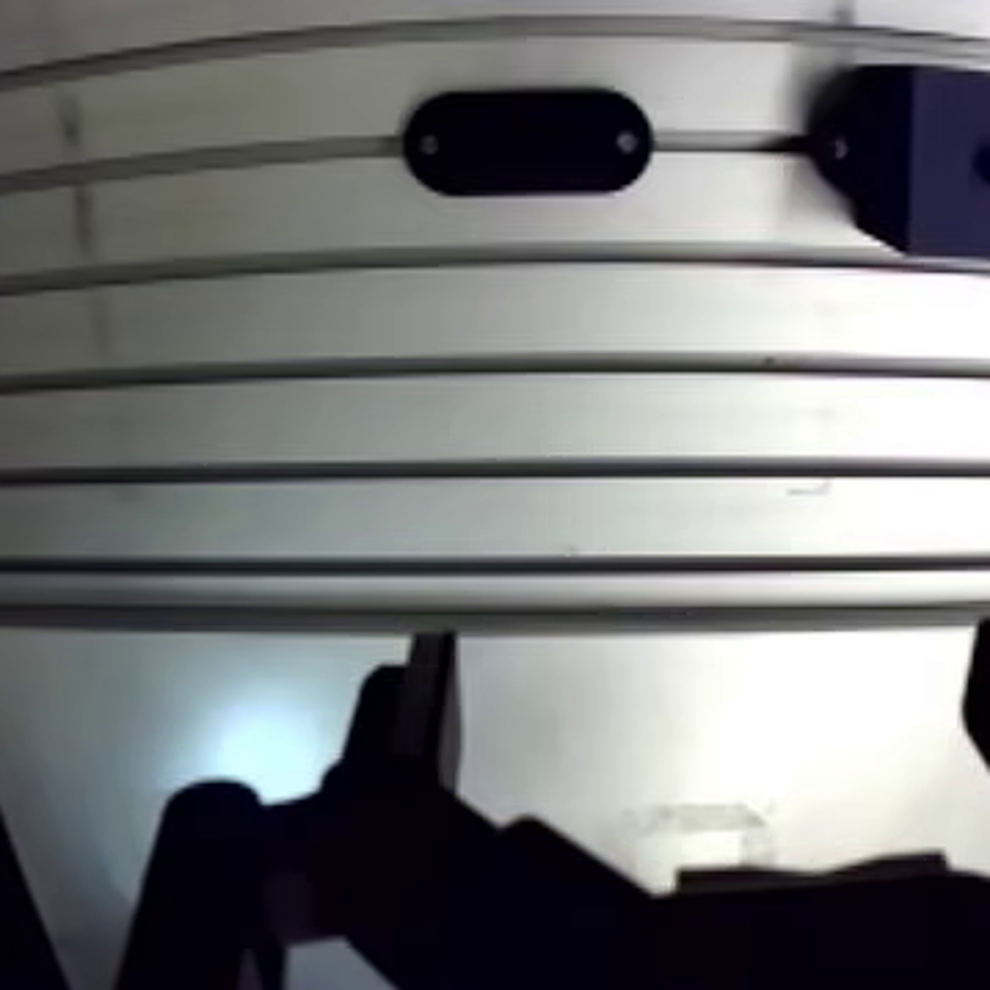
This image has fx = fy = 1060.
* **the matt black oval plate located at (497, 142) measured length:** 103 mm
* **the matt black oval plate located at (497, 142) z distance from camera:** 413 mm
